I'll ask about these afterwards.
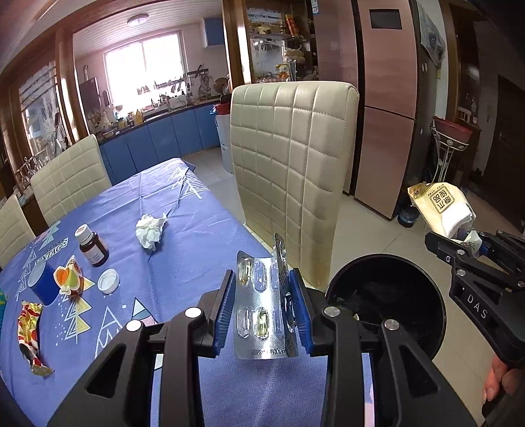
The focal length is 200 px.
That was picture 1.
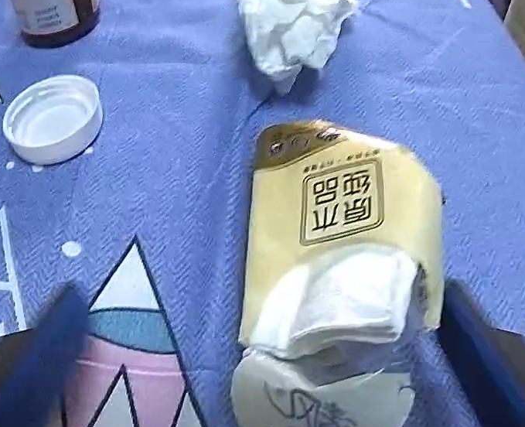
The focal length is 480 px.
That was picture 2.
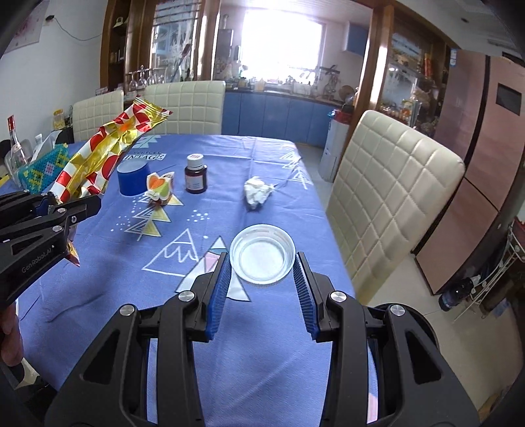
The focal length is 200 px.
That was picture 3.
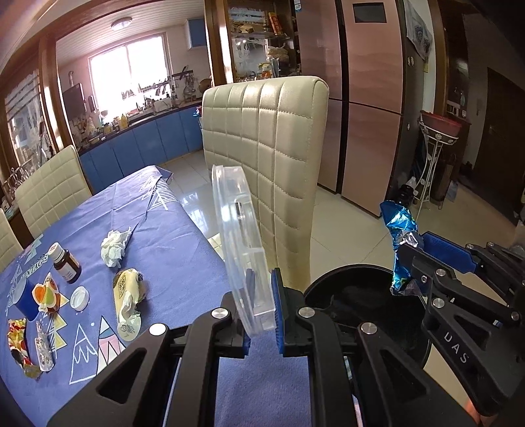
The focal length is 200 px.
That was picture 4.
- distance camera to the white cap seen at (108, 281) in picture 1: 224 mm
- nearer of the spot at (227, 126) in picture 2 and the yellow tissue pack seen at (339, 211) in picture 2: the yellow tissue pack seen at (339, 211) in picture 2
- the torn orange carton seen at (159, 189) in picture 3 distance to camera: 320 mm
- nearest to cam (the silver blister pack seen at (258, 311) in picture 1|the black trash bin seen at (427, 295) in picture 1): the silver blister pack
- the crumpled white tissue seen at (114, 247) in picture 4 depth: 239 mm
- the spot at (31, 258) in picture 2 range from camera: 144 mm
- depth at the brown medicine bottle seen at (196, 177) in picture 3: 357 mm
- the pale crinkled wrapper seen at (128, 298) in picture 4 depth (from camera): 164 mm
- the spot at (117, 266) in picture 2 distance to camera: 145 mm
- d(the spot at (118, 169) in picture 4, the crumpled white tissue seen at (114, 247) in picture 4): 3011 mm
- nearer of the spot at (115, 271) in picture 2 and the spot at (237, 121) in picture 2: the spot at (115, 271) in picture 2
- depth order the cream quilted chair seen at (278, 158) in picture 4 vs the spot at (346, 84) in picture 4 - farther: the spot at (346, 84) in picture 4
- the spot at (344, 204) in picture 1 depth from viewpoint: 1565 mm
